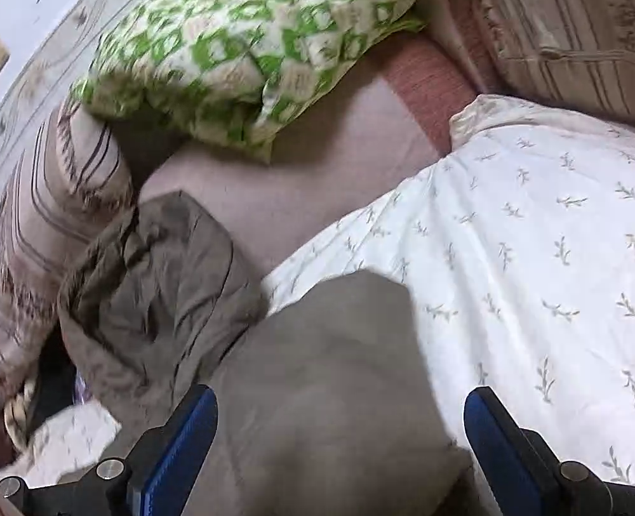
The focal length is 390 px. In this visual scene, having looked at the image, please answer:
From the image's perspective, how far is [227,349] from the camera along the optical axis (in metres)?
0.400

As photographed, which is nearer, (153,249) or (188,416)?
(188,416)

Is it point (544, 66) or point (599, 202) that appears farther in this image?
point (544, 66)

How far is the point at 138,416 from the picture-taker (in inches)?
15.75

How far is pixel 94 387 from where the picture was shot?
42.8 cm

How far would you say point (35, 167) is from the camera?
0.508m

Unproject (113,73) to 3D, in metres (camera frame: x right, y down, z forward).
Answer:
(-0.251, -0.228, 0.392)

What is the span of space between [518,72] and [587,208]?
0.795 ft

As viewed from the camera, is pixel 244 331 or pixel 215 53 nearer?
pixel 215 53

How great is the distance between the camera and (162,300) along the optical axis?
0.490 metres

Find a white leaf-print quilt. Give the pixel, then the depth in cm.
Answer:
(631, 291), 18.8 cm

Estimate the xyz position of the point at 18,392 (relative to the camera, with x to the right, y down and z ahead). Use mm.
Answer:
(-697, 291, 661)

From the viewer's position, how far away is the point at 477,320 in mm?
255

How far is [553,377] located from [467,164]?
282 mm

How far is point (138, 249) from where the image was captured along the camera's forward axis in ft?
1.589

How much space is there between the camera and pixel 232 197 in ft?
1.651

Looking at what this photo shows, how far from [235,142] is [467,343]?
35.2cm

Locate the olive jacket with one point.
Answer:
(334,417)

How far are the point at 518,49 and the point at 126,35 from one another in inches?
18.73
